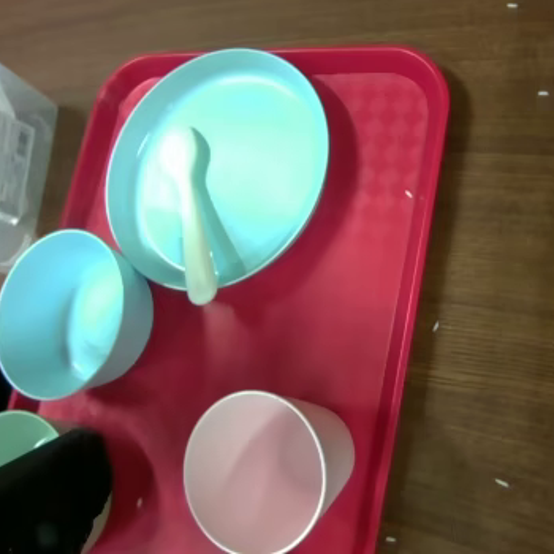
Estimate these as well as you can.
What move in the plane perpendicular to the gripper's axis makes the tool tip face the glossy round plate @ [235, 94] head-on? Reply in plain English. -> Slide 8.8 centimetres left and 2.9 centimetres up.
Looking at the image, how far left or right of the fingertips is the red tray @ [303, 333]? Reply in plain English. -> Estimate: 2.9 centimetres left.
Say how far the tool tip is from the white spoon @ [179, 144]. Reply in plain English. -> That's about 35.6 centimetres.
How far forward, along the gripper's axis, is the red tray @ [303, 333] from the tips of the jaws? Reply in plain English. -> Something like 22.0 centimetres.
